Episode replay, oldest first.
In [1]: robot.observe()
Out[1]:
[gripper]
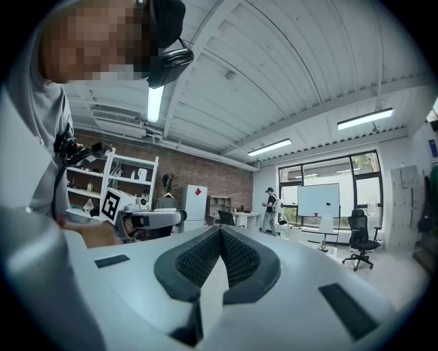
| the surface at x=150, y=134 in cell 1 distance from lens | 2.28 m |
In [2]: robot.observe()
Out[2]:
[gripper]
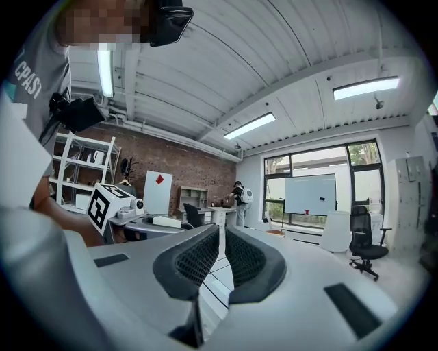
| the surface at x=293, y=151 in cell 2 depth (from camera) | 2.88 m |
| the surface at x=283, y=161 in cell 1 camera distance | 3.70 m |
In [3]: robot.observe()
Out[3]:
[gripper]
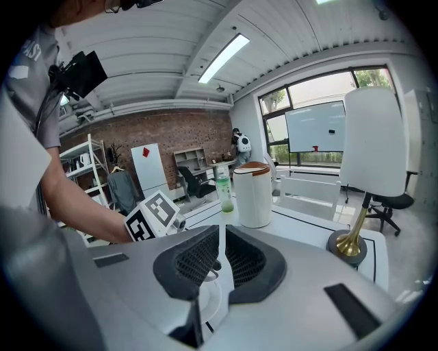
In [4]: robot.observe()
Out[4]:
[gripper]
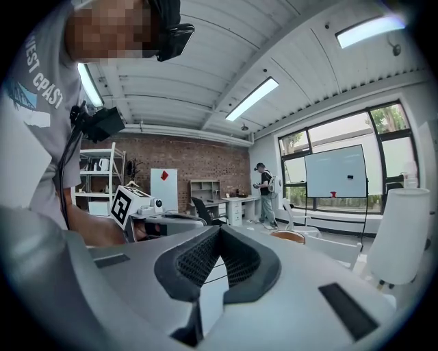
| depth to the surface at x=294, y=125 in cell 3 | 1.78 m |
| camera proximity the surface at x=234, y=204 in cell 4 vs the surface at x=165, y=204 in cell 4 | The surface at x=165, y=204 in cell 4 |
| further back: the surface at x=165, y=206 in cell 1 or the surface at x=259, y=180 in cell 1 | The surface at x=259, y=180 in cell 1 |
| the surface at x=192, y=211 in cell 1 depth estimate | 2.40 m |
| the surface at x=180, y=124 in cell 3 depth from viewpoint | 2.70 m |
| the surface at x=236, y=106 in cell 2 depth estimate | 1.86 m |
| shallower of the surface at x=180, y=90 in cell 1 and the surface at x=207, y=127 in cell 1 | The surface at x=180, y=90 in cell 1 |
